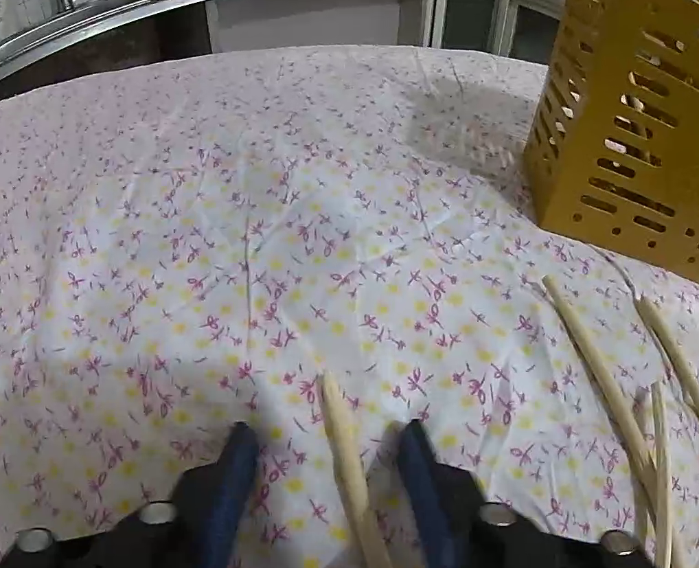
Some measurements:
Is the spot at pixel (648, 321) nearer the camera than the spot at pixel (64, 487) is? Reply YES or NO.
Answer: NO
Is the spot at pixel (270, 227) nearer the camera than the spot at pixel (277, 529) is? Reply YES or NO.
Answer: NO
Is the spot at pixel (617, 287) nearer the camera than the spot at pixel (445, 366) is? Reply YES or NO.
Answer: NO
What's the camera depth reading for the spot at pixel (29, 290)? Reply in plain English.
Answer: In this image, the depth of the spot at pixel (29, 290) is roughly 144 mm.
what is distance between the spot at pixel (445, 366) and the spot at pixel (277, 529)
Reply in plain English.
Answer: The distance from the spot at pixel (445, 366) to the spot at pixel (277, 529) is 72 mm.
